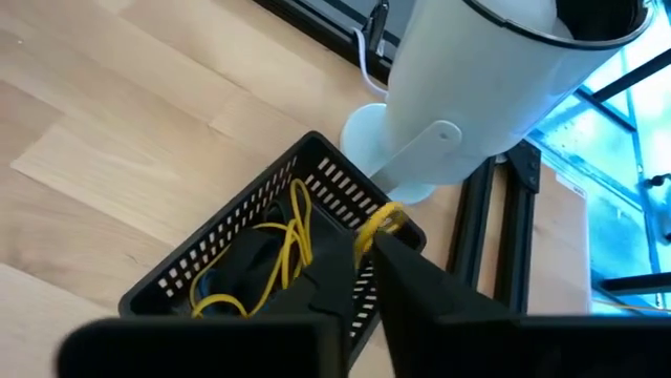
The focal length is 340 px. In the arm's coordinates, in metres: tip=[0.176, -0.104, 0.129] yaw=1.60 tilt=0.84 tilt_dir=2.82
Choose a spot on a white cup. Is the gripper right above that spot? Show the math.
White cup: at (477, 95)
Going straight down, the gripper lands at: (273, 296)
Error right in the picture ≈ 0.073 m
Error up in the picture ≈ 0.088 m
Picture right, in the arm's axes = (cos(yaw), sin(yaw)) = (cos(1.60), sin(1.60)) = (-0.029, 1.000)
Picture up, in the arm's axes = (-sin(yaw), cos(yaw)) = (-1.000, -0.029)
Move = error right * picture right + error up * picture up = 0.073 * (-0.029, 1.000) + 0.088 * (-1.000, -0.029) = (-0.090, 0.070) m
New position = tip + move = (0.176, -0.104) + (-0.090, 0.070) = (0.086, -0.034) m
Distance to move = sqrt((-0.090)^2 + 0.070^2) = 0.114 m
Lined up (within 0.02 m)? 0.114 >= 0.02, so no
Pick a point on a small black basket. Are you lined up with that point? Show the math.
Small black basket: at (215, 266)
Going straight down, the gripper lands at: (273, 296)
Error right in the picture ≈ -0.042 m
Error up in the picture ≈ 0.014 m
Picture right, in the arm's axes = (cos(yaw), sin(yaw)) = (cos(1.60), sin(1.60)) = (-0.029, 1.000)
Picture up, in the arm's axes = (-sin(yaw), cos(yaw)) = (-1.000, -0.029)
Move = error right * picture right + error up * picture up = -0.042 * (-0.029, 1.000) + 0.014 * (-1.000, -0.029) = (-0.013, -0.042) m
New position = tip + move = (0.176, -0.104) + (-0.013, -0.042) = (0.163, -0.146) m
Distance to move = sqrt((-0.013)^2 + (-0.042)^2) = 0.044 m
Lined up (within 0.02 m)? 0.044 >= 0.02, so no
